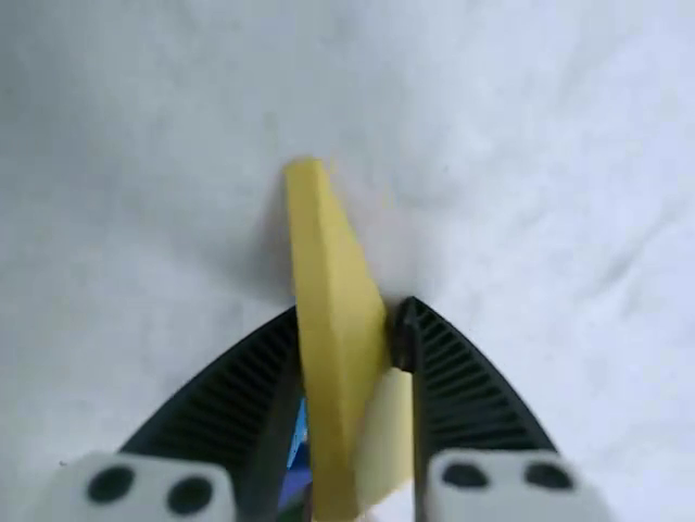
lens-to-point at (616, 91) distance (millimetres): 97
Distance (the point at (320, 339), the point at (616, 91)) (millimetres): 79
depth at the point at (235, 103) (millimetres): 98
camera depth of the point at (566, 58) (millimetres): 94
